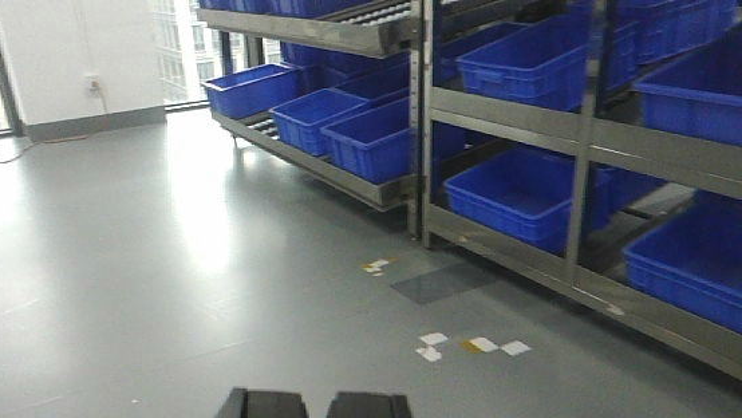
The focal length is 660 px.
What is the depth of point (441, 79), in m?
2.065
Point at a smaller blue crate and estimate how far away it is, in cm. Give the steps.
Location: (300, 119)
Edge pixels: (281, 137), (369, 104)
Span in pixels = √((369 − 281)² + (137 − 104)²) = 94 px
Actual span ≈ 40.4 cm
Distance = focal length × actual span / span in pixels = 660 × 40.4 / 94 = 283.7 cm
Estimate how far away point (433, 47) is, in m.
2.031
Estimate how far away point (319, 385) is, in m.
1.659
